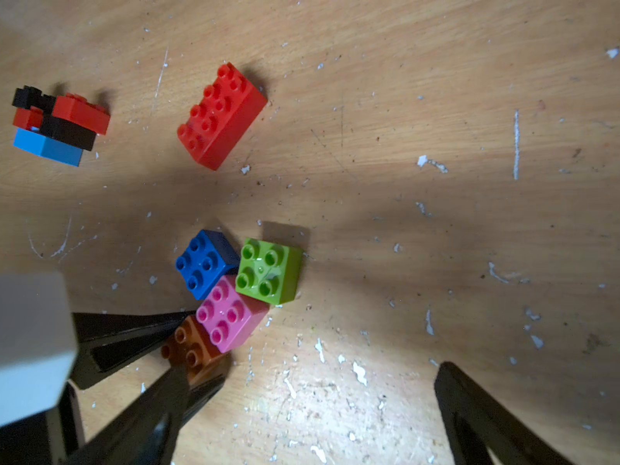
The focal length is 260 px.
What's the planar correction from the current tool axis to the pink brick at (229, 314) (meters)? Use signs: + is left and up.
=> (+0.045, -0.023)
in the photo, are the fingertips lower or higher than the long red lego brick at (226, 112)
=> lower
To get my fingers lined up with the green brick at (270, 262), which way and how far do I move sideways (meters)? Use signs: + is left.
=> +0.020
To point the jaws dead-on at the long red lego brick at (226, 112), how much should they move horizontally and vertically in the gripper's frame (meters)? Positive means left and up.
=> (+0.054, +0.076)
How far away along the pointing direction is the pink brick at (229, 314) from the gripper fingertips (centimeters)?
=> 5.5
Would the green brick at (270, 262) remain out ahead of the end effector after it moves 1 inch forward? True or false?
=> true
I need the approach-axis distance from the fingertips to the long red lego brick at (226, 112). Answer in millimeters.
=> 129
